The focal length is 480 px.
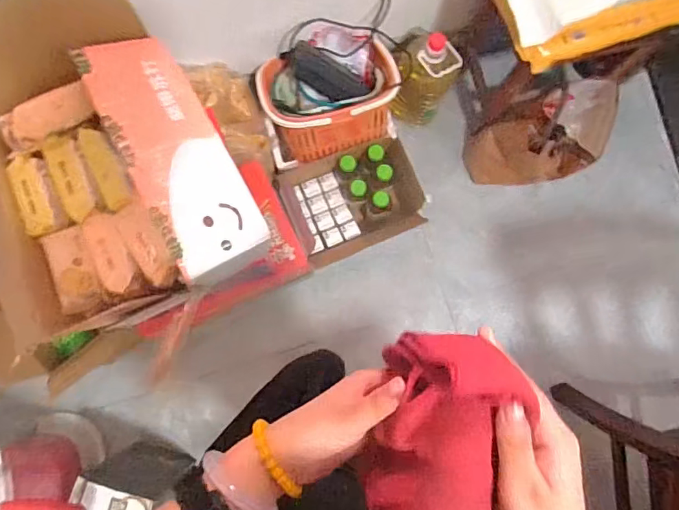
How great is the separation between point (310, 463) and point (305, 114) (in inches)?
36.88

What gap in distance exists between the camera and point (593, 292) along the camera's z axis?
57.42 inches

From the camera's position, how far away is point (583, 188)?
1.398 meters

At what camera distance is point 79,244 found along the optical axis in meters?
0.664

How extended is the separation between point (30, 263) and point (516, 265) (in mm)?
1203

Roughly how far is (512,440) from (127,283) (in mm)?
540

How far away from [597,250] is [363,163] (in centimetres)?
74.1

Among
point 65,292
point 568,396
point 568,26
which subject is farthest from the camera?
point 568,396

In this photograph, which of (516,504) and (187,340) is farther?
(187,340)

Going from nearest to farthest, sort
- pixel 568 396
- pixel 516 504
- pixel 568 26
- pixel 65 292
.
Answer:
pixel 516 504
pixel 65 292
pixel 568 26
pixel 568 396

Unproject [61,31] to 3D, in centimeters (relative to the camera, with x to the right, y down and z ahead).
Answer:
(-35.9, -28.8, 62.6)

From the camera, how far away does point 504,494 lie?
0.930 ft

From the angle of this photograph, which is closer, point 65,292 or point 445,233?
point 65,292

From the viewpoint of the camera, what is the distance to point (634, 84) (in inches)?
59.70

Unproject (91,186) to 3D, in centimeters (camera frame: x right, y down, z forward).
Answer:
(-34.3, -9.4, 67.1)

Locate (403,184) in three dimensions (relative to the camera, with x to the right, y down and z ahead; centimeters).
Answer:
(16.7, -18.6, 127.5)

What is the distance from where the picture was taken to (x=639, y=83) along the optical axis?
1.503 meters

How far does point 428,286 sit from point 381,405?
112.6 cm

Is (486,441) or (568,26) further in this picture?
(568,26)

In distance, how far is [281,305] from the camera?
1.361 m

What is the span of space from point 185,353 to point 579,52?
1246 millimetres

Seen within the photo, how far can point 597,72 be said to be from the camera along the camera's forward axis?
4.250ft

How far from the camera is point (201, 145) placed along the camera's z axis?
2.148 ft
